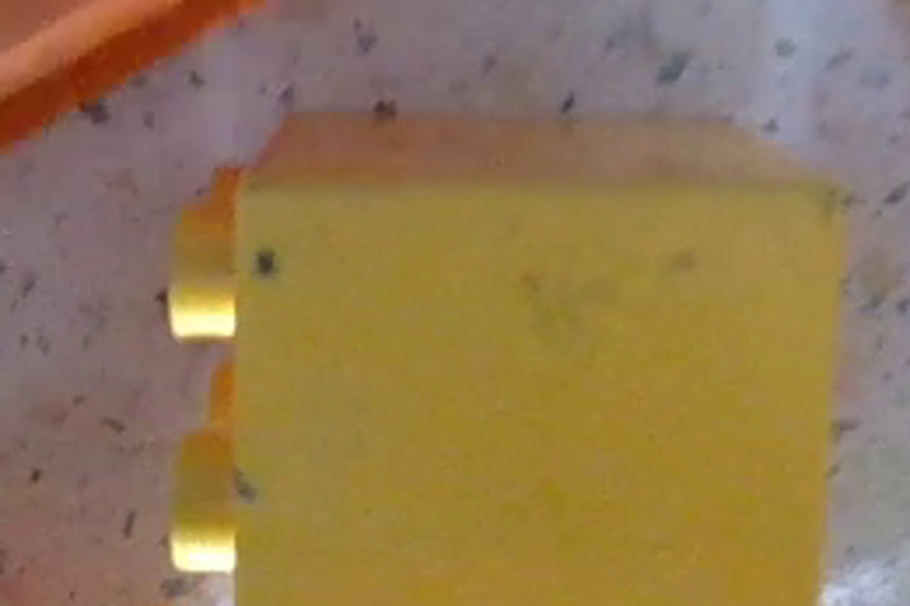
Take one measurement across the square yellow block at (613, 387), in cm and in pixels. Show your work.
Real span ~ 3.9 cm
Endpoints: (222, 387), (831, 387)
Span in the image = 831 - 222 = 609 px
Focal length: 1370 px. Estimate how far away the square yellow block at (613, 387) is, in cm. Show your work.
Distance = focal length * real span / span in the image = 1370 * 3.9 / 609 = 8.8 cm
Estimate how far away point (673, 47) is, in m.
0.116
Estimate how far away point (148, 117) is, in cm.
11.3
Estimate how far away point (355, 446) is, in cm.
8.5
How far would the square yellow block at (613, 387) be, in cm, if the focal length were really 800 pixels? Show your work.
Distance = focal length * real span / span in the image = 800 * 3.9 / 609 = 5.1 cm
